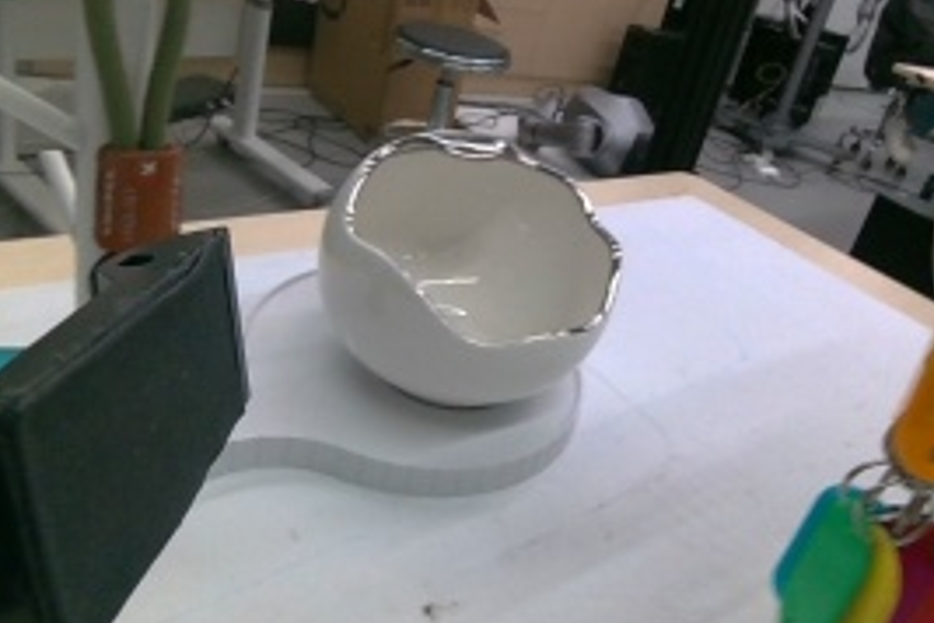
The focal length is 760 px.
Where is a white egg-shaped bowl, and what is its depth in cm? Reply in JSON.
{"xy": [470, 260], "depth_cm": 40.4}
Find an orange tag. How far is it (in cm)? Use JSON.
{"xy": [138, 176], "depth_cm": 21.8}
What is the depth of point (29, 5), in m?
1.590
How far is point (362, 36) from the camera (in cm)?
237.8
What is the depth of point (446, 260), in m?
0.399
